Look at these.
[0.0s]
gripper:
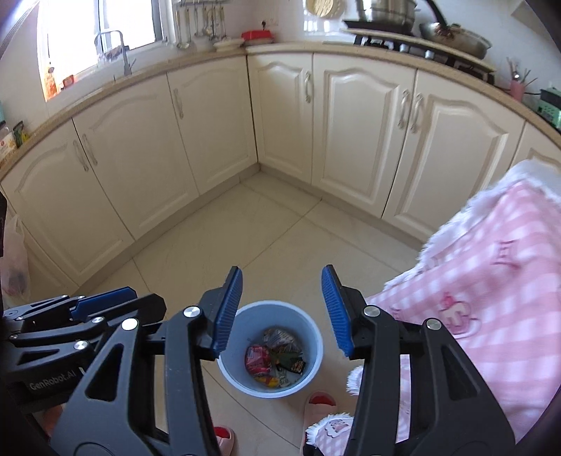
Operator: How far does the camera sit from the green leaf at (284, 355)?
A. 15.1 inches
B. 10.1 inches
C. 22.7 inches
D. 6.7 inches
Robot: C
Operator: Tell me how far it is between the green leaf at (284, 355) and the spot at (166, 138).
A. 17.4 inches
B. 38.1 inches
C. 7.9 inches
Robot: B
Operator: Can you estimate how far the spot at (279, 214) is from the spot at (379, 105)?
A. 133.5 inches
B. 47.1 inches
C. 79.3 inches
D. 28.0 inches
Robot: D
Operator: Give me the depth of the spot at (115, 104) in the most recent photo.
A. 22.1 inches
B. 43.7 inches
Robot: A
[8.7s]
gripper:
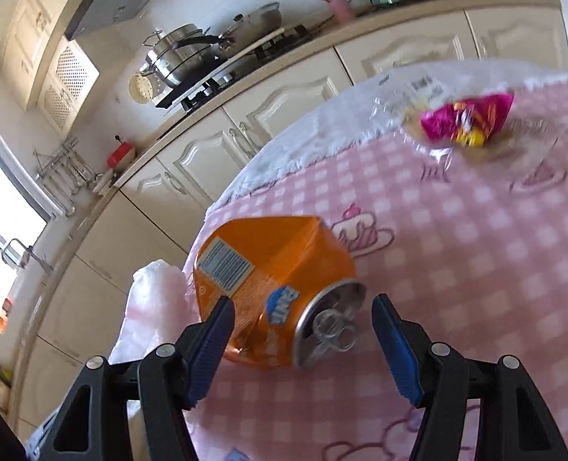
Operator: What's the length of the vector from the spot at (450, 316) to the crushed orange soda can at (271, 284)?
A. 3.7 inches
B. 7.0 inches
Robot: A
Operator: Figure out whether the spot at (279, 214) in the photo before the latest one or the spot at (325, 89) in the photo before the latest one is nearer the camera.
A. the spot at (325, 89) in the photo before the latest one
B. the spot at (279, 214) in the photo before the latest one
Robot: A
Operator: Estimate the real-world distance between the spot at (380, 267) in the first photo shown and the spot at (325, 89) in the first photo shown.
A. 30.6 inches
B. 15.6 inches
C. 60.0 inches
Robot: A
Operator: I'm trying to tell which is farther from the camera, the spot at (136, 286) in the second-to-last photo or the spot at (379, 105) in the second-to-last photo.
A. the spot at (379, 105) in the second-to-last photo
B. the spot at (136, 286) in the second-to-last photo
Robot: B
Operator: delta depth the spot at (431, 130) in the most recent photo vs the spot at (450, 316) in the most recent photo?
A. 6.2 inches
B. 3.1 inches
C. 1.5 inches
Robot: B
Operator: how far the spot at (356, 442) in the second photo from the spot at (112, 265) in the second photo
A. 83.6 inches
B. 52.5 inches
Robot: B
